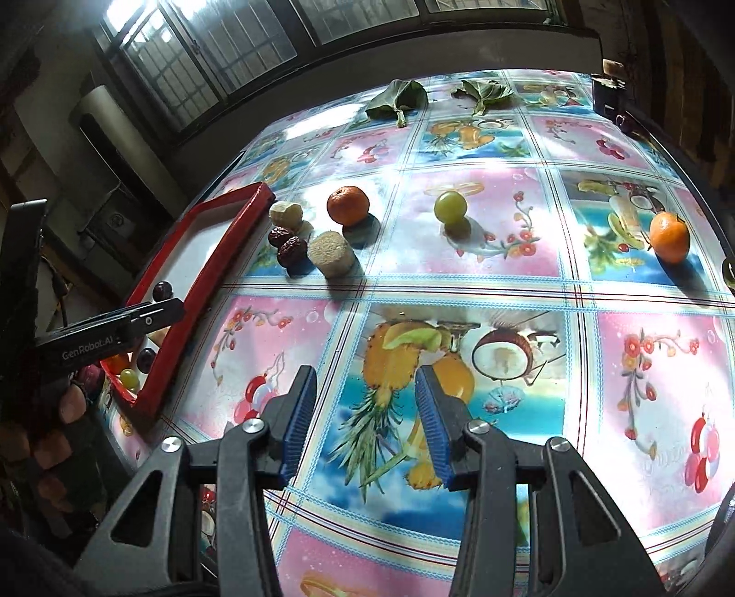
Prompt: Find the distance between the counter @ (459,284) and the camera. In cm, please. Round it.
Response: 17 cm

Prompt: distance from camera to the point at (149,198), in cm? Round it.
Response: 139 cm

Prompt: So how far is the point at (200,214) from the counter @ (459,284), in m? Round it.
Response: 0.42 m

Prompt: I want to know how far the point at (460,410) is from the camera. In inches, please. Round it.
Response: 3 in

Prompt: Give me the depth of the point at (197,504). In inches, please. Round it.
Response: 2 in

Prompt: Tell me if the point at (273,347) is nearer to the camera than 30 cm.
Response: Yes

